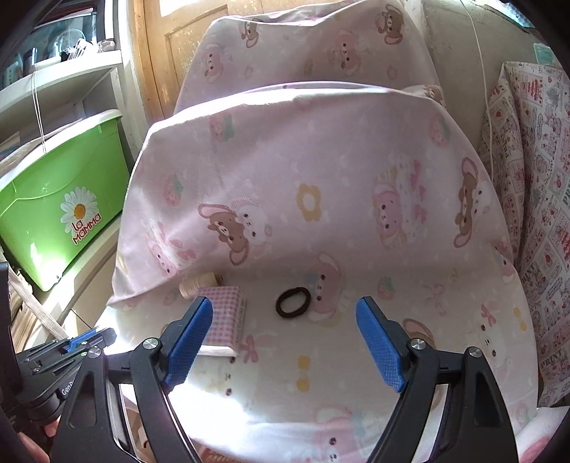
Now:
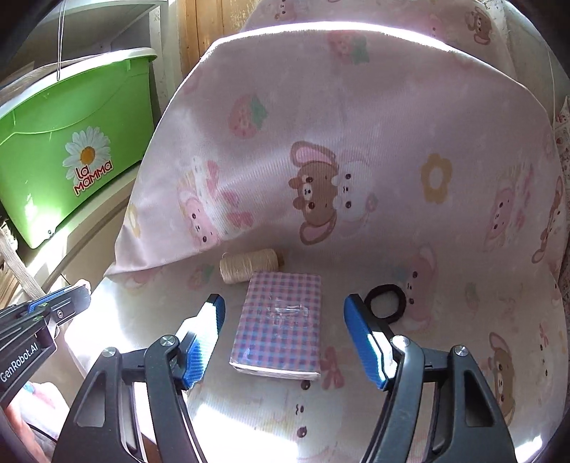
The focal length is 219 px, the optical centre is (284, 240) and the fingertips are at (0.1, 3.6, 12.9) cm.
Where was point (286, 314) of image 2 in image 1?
[216, 313]
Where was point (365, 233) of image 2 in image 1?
[269, 252]
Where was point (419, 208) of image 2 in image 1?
[304, 227]
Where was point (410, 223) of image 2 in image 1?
[300, 240]
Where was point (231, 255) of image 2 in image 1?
[186, 279]
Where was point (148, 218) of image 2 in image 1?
[131, 260]
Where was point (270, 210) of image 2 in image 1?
[205, 246]
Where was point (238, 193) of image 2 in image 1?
[180, 239]
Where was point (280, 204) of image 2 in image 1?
[211, 241]
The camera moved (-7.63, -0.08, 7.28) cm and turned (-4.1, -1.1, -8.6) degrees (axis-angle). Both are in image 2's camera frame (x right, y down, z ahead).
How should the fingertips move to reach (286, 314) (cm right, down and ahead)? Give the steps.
Same point in image 1: (216, 313)
Lens distortion: too large to triangulate
Estimated depth: about 13.4 cm
Right of the camera: about 0.1 cm
Down from the camera: about 4.7 cm
Offset = (right, down, depth) - fingertips = (0.1, 4.7, 13.4) - (0.1, 3.6, 12.9) = (0.0, 1.1, 0.5) cm
Between the fingers? maybe
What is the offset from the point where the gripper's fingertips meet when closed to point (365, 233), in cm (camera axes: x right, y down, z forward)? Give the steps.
Same point in image 1: (269, 252)
Lens distortion: small
Without the rotation = (269, 252) rotated by (4.1, 1.1, 8.6) degrees = (273, 234)
Parallax in x = 273 - 365 = -92 px
Pixels from centre = 273 - 284 = -11 px
Depth = (focal length * move right - pixels from centre * move ahead) / parallax = (219 * (-7.63) - (-11) * 7.28) / (-92) = (-1670.97 - (-80.08)) / (-92) = -1590.89 / (-92) = 17.3 cm
Right of the camera: about 6.7 cm
Down from the camera: about -0.6 cm
Offset = (right, down, depth) - fingertips = (6.7, -0.6, 17.3) - (0.1, 3.6, 12.9) = (6.6, -4.2, 4.4) cm
Between the fingers? no
